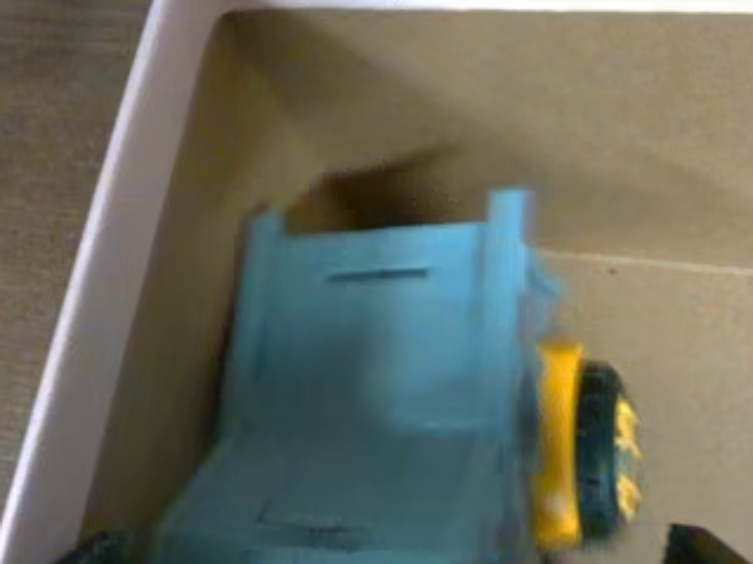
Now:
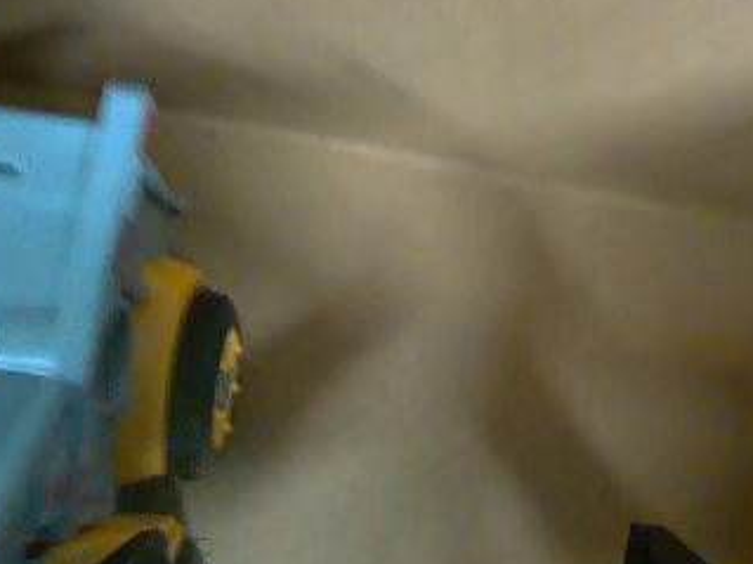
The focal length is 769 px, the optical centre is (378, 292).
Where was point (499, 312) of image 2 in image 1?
out of view
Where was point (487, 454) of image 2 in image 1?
out of view
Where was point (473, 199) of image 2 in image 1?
out of view
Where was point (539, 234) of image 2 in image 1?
out of view
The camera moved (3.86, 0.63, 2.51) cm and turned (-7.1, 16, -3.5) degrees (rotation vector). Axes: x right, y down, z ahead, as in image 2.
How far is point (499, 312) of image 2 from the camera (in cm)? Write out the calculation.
Same point in image 1: out of view, so can't triangulate
Depth ≈ 15.9 cm
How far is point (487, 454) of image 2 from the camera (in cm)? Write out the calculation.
Same point in image 1: out of view, so can't triangulate
Depth ≈ 15.4 cm
